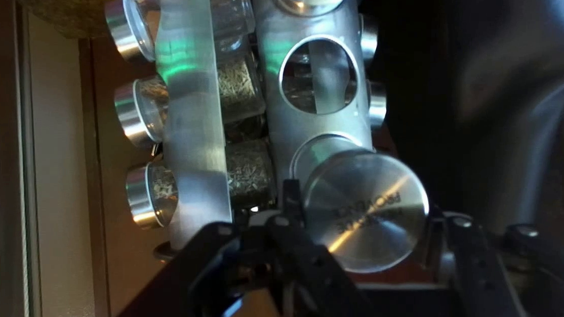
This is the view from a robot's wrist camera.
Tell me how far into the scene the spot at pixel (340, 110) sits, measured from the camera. That's 0.185 meters.
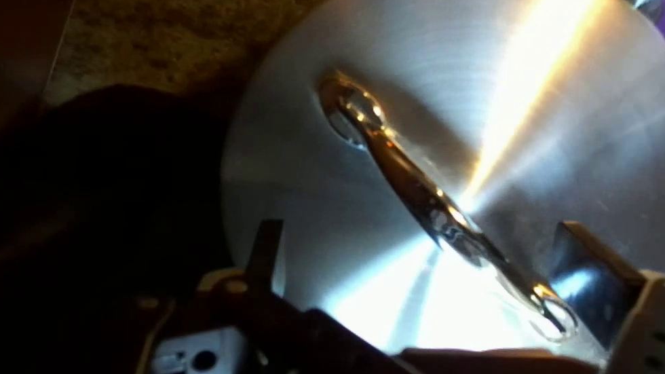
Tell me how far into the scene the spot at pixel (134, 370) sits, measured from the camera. That's 0.087 meters.
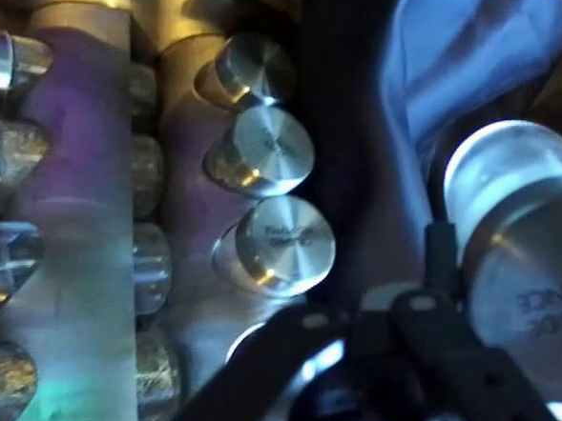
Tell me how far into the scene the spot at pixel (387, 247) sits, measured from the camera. That's 0.378 meters.
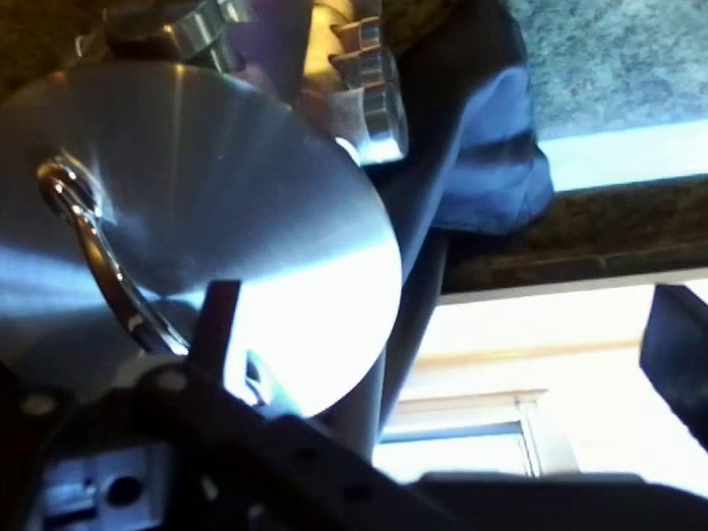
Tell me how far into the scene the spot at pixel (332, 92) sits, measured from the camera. That's 0.411 meters.
